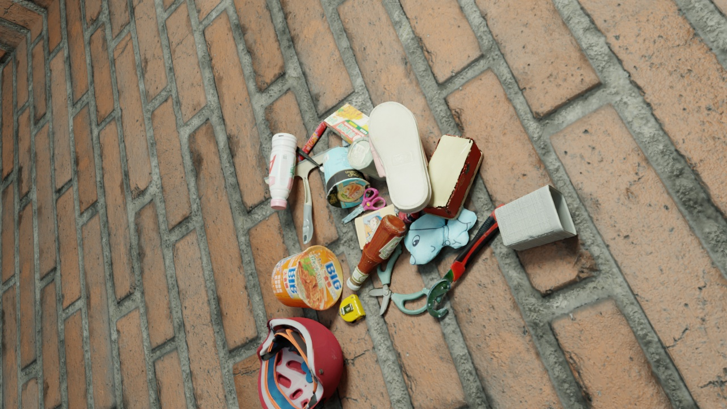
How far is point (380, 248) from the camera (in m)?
1.14
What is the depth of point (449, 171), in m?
1.05
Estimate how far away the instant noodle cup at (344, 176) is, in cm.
126.2
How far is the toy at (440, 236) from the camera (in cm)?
111.2
